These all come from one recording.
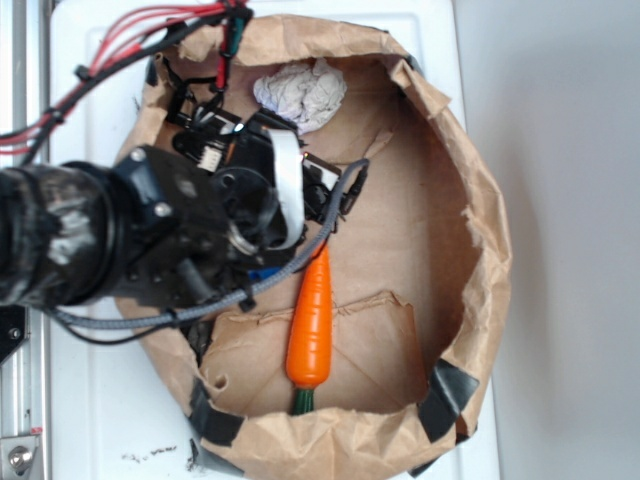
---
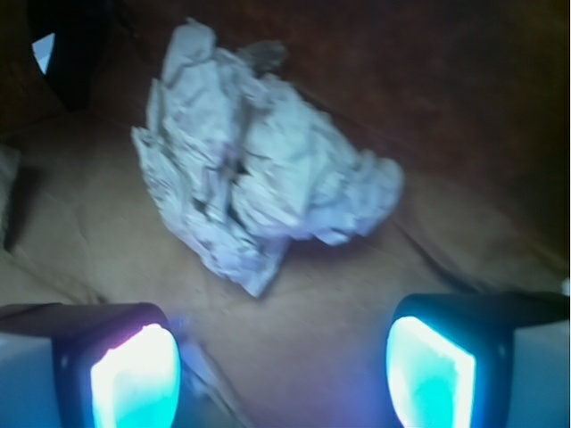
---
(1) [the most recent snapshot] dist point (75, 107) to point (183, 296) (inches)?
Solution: 3
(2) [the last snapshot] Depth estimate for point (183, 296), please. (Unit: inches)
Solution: 3
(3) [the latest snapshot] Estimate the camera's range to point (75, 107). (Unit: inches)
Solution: 4
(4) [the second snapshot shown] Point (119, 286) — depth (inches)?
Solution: 3
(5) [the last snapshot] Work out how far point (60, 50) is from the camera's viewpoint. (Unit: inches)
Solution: 3
